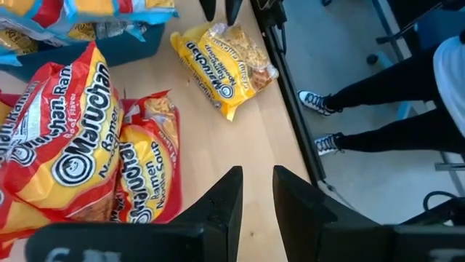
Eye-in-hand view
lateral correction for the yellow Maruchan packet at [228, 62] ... Left
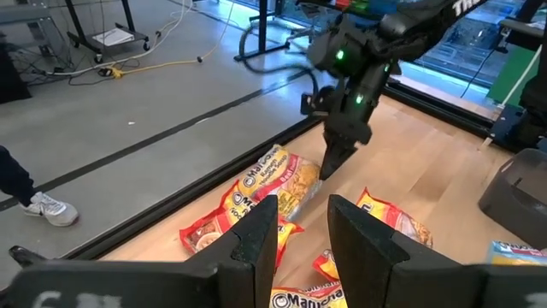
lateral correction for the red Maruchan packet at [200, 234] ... Left
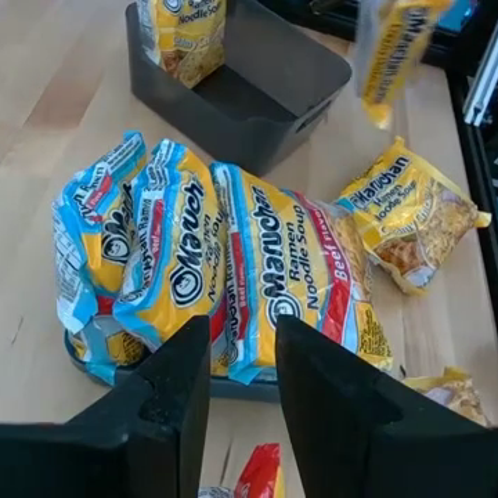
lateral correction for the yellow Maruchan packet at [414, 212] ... Right
